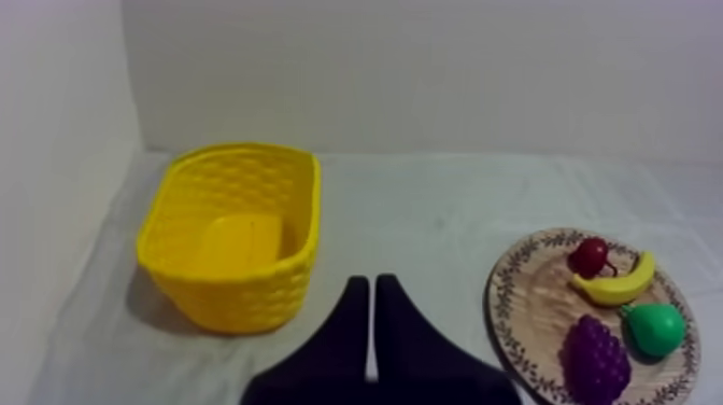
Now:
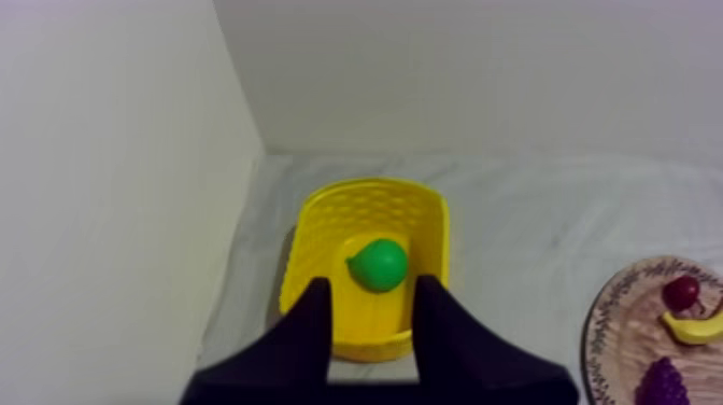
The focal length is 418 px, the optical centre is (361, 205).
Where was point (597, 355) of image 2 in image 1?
[505, 320]
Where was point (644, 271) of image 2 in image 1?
[543, 242]
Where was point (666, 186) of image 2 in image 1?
[556, 175]
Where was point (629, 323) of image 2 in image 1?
[536, 290]
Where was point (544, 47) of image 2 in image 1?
[421, 34]
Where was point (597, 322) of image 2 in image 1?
[499, 288]
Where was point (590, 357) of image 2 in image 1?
[497, 321]
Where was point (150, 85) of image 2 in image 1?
[45, 24]
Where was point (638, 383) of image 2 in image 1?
[560, 347]
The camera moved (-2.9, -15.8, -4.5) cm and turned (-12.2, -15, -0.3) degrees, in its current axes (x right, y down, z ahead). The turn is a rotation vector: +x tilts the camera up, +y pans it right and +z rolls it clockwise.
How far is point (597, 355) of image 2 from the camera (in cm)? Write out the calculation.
In image 1: (505, 320)
Lens distortion: too large to triangulate
Depth ~ 46.5 cm
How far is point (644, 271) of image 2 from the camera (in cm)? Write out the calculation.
In image 1: (543, 242)
Lens distortion: too large to triangulate
Depth ~ 52.5 cm
